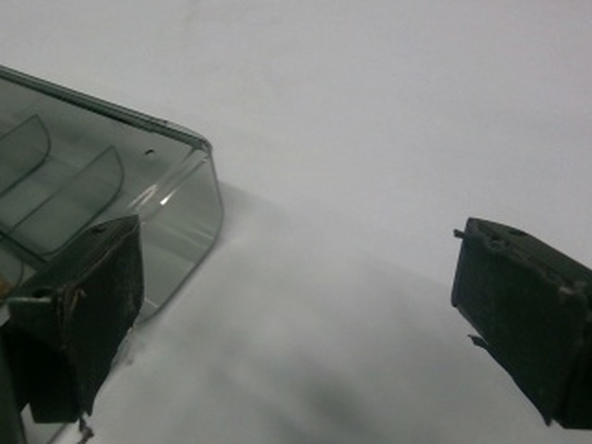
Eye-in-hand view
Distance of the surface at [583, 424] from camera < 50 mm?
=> No.
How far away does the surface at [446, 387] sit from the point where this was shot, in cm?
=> 13.4 cm.
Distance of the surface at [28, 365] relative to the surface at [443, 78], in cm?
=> 25.3 cm.
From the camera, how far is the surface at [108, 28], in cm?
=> 32.0 cm.
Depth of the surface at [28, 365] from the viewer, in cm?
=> 6.1 cm.
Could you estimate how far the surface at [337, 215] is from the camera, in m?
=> 0.182 m.
